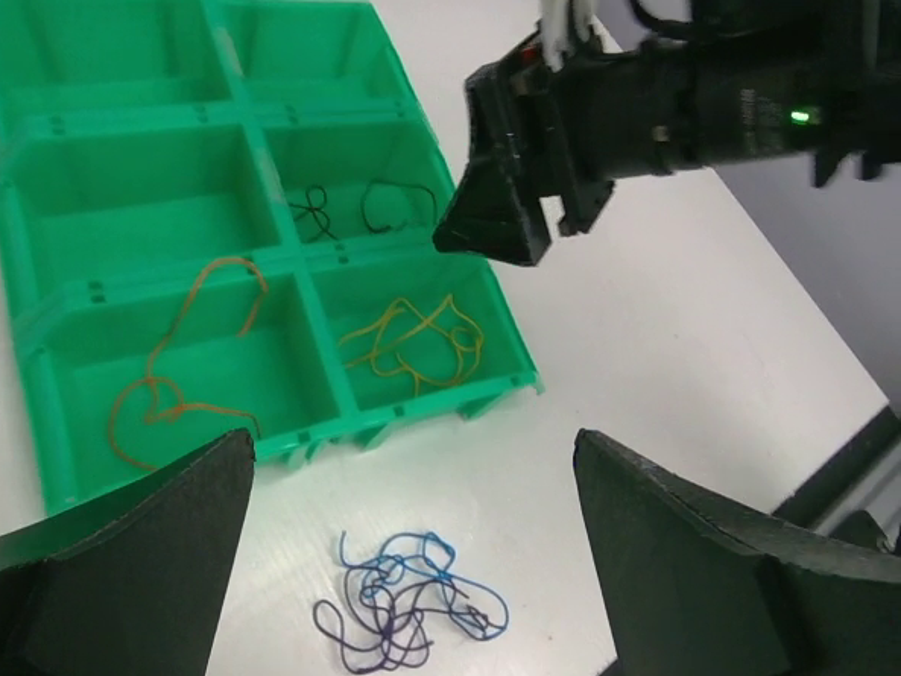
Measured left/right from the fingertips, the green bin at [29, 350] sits 23.0 centimetres to the left.
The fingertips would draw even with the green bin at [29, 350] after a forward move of 15.1 centimetres.
